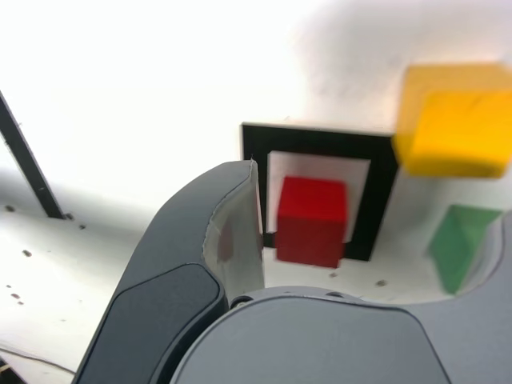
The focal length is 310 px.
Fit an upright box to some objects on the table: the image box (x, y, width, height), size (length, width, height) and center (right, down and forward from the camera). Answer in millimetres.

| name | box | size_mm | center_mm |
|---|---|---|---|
| red cube | [275, 177, 72, 91] | [39, 38, 40] | [35, 17, 198] |

